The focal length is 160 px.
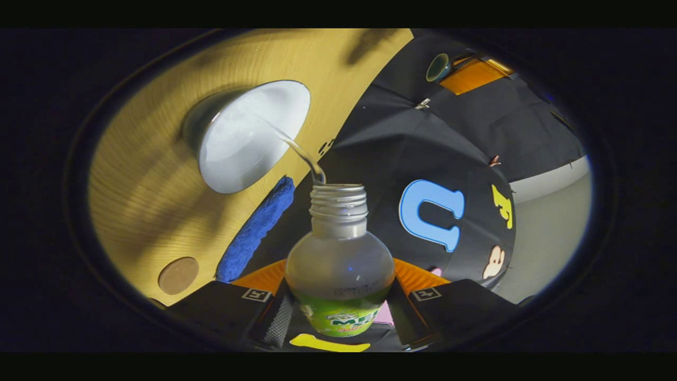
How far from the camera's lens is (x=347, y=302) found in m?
0.076

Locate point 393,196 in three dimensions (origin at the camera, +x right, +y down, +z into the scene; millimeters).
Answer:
(191, -29, 543)

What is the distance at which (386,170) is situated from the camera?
0.620m

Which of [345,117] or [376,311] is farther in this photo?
[345,117]

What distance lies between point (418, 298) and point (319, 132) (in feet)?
1.392

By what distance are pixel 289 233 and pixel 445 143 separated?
28.16 inches

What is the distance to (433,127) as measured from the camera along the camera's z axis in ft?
1.657

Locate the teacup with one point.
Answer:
(248,135)

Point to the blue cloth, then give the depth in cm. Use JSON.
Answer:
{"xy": [254, 227], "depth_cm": 27.3}

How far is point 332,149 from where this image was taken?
650mm

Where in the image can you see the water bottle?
(338, 254)

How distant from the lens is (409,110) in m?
0.518

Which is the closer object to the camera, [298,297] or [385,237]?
[298,297]

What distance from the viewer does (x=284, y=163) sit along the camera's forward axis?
0.971ft

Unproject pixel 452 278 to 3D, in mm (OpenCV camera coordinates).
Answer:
(452, 337, 429)

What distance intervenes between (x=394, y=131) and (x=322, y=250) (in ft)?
2.149

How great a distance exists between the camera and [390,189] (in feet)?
1.849

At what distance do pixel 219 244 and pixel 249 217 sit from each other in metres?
0.089

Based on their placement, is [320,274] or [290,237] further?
[290,237]

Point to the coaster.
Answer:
[178,275]

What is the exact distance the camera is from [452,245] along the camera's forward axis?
470 millimetres
